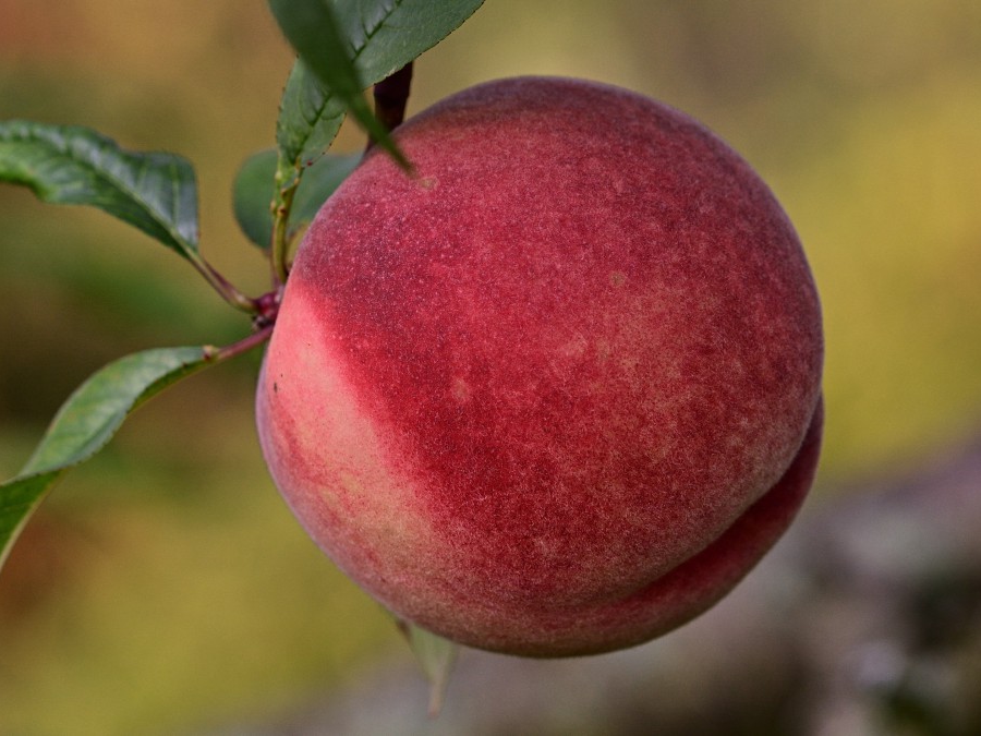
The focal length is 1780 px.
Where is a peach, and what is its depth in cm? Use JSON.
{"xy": [547, 372], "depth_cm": 19.0}
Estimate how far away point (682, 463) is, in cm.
19.2
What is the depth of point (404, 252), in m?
0.20
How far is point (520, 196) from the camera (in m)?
0.20
